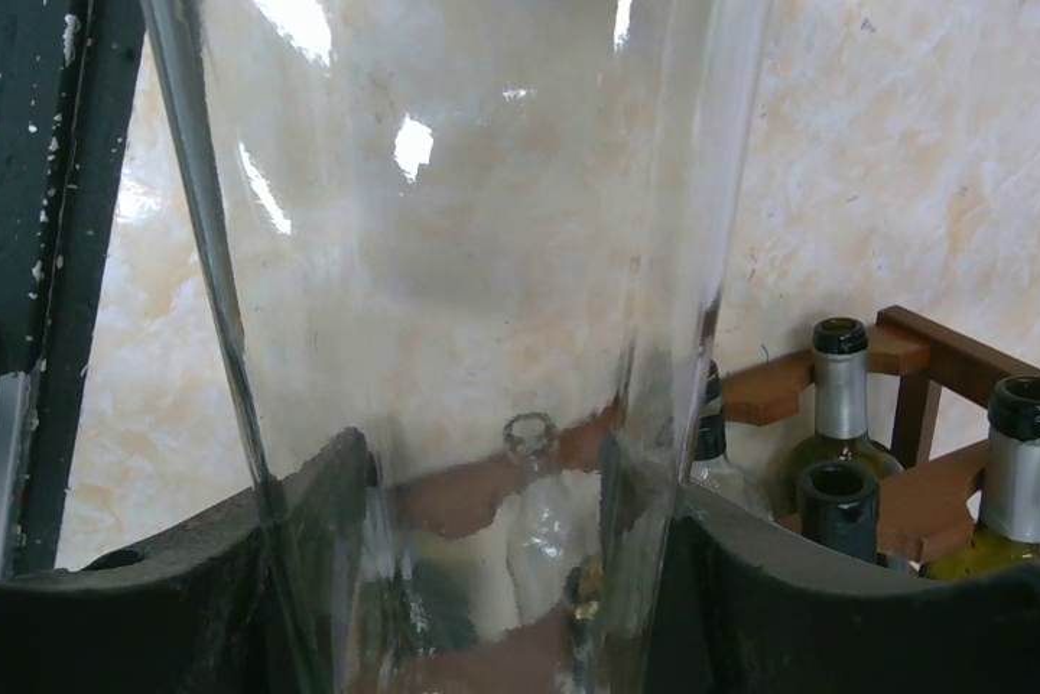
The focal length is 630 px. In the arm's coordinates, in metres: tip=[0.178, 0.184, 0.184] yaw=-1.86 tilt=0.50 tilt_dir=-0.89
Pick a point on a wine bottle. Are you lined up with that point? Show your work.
Wine bottle: pixel (837, 483)
Where the gripper would land: (383, 239)
Error right in the image: about 0.159 m
Error up in the image: about -0.076 m
Image right, in the arm's axes = (cos(yaw), sin(yaw)) = (cos(-1.86), sin(-1.86)) = (-0.285, -0.958)
Image up, in the arm's axes = (-sin(yaw), cos(yaw)) = (0.958, -0.285)
Move = error right * image right + error up * image up = 0.159 * (-0.285, -0.958) + (-0.076) * (0.958, -0.285) = (-0.118, -0.131) m
Target = tip + move = (0.178, 0.184) + (-0.118, -0.131) = (0.060, 0.053) m
Distance to move = sqrt((-0.118)^2 + (-0.131)^2) = 0.176 m
Lined up (within 0.02 m)? 0.176 >= 0.02, so no
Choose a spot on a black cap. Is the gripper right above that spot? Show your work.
Black cap: pixel (1032, 405)
Where the gripper would land: (383, 239)
Error right in the image: about 0.240 m
Error up in the image: about -0.045 m
Image right, in the arm's axes = (cos(yaw), sin(yaw)) = (cos(-1.86), sin(-1.86)) = (-0.285, -0.958)
Image up, in the arm's axes = (-sin(yaw), cos(yaw)) = (0.958, -0.285)
Move = error right * image right + error up * image up = 0.240 * (-0.285, -0.958) + (-0.045) * (0.958, -0.285) = (-0.112, -0.217) m
Target = tip + move = (0.178, 0.184) + (-0.112, -0.217) = (0.066, -0.033) m
Distance to move = sqrt((-0.112)^2 + (-0.217)^2) = 0.244 m
Lined up (within 0.02 m)? 0.244 >= 0.02, so no
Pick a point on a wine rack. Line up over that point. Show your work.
Wine rack: pixel (922, 353)
Where the gripper would land: (383, 239)
Error right in the image: about 0.308 m
Error up in the image: about -0.078 m
Image right, in the arm's axes = (cos(yaw), sin(yaw)) = (cos(-1.86), sin(-1.86)) = (-0.285, -0.958)
Image up, in the arm's axes = (-sin(yaw), cos(yaw)) = (0.958, -0.285)
Move = error right * image right + error up * image up = 0.308 * (-0.285, -0.958) + (-0.078) * (0.958, -0.285) = (-0.163, -0.273) m
Target = tip + move = (0.178, 0.184) + (-0.163, -0.273) = (0.015, -0.089) m
Distance to move = sqrt((-0.163)^2 + (-0.273)^2) = 0.318 m
Lined up before moving (within 0.02 m)? 0.318 >= 0.02, so no
